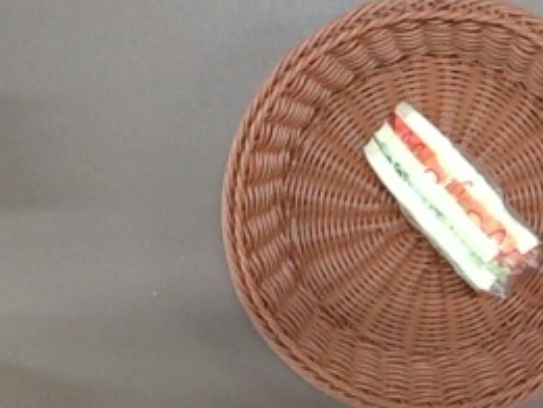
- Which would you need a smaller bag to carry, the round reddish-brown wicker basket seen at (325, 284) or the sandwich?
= the sandwich
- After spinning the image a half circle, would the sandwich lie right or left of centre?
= left
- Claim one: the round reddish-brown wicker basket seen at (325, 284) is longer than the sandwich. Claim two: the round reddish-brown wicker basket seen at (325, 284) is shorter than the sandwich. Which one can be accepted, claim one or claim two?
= claim one
